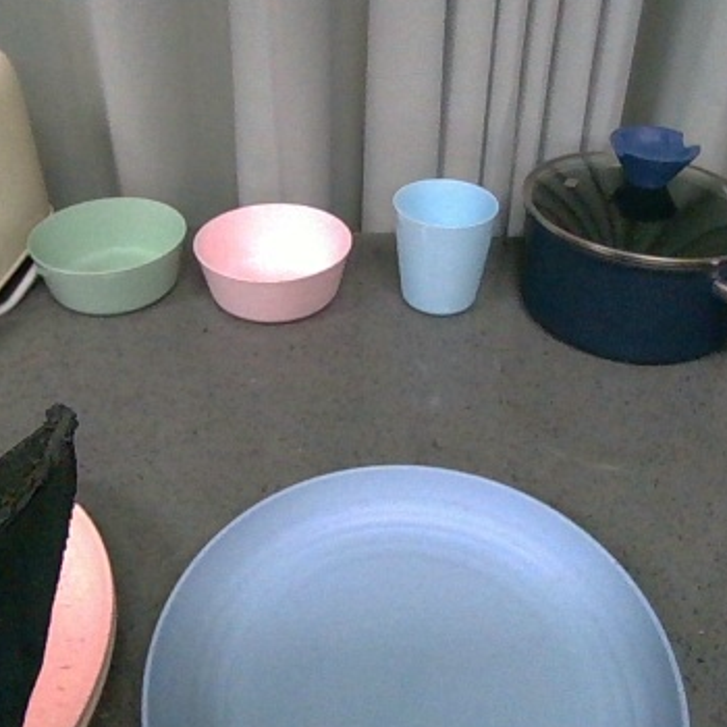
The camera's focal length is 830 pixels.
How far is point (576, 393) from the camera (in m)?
0.537
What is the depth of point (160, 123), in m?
0.687
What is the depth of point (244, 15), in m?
0.620
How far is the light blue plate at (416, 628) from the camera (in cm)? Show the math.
True size ≈ 21.6 cm
Edges: (165, 607), (651, 607)
Size in pixels = 651 - 165 = 486 px
Depth = focal length * true size / size in pixels = 830 * 21.6 / 486 = 36.9 cm
